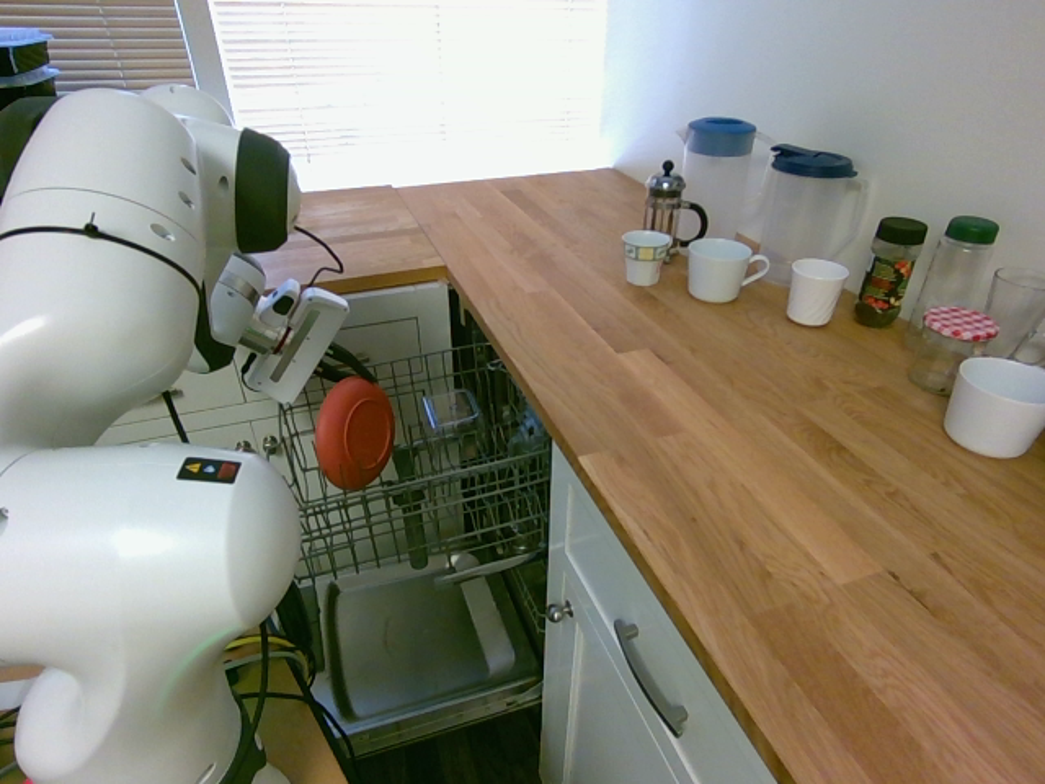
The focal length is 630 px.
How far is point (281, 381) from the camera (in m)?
1.037
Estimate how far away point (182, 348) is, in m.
0.816
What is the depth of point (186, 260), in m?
0.690
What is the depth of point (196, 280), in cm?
72.2
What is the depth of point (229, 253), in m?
0.866
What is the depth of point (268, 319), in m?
0.967
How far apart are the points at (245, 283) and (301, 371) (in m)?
0.202
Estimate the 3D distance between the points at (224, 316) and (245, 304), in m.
0.038
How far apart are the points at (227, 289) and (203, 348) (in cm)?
9.1
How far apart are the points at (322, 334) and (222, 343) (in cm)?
18.9
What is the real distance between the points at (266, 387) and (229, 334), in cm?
18.9
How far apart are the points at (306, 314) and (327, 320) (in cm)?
3.3
